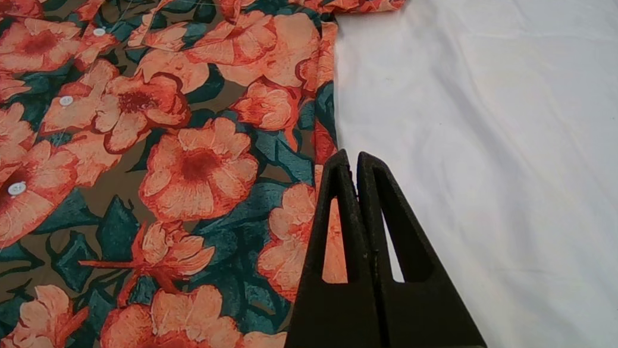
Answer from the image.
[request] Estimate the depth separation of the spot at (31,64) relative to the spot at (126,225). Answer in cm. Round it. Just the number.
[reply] 12
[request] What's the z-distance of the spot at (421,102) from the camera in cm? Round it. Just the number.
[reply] 34
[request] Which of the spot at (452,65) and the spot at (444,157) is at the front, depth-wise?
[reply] spot at (444,157)
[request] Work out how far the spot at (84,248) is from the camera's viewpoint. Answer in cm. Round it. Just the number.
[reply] 30
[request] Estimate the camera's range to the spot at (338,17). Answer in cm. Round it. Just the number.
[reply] 42
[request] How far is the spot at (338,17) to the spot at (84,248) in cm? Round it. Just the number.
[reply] 33
